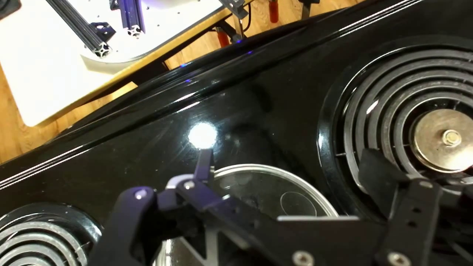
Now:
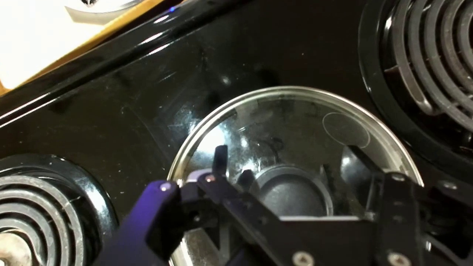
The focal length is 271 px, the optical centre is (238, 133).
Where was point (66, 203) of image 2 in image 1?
[78, 247]
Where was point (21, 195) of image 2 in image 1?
[43, 238]
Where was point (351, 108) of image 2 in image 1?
[305, 186]
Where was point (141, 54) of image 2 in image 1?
[143, 124]
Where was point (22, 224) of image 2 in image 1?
[43, 263]
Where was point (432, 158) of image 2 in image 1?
hidden
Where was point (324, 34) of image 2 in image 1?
[291, 118]
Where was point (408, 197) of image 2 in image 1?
on the gripper
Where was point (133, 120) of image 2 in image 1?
[134, 180]
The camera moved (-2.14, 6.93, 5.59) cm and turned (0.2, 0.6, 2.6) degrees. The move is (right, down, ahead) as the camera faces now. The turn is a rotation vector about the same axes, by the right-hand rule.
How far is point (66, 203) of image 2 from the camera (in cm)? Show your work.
Same point in image 1: (78, 247)
Lens distortion: small
Without the rotation = (78, 247) rotated by (-0.2, -0.6, -2.6) degrees = (79, 256)
Parallax in y = 256 − 203 = 53 px
Pixels from centre = 256 − 133 = 123 px
Depth = (focal length × move down − pixels from centre × move ahead) ÷ parallax = (271 × 6.93 − 123 × 5.59) ÷ 53 = (1878.03 − 687.57) ÷ 53 = 1190.46 ÷ 53 = 22.5 cm
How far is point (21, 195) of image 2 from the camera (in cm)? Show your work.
Same point in image 1: (43, 238)
Lens distortion: small
Without the rotation = (43, 238) rotated by (-0.2, -0.6, -2.6) degrees = (43, 249)
Parallax in y = 249 − 195 = 54 px
Pixels from centre = 249 − 133 = 116 px
Depth = (focal length × move down − pixels from centre × move ahead) ÷ parallax = (271 × 6.93 − 116 × 5.59) ÷ 54 = (1878.03 − 648.44) ÷ 54 = 1229.59 ÷ 54 = 22.8 cm
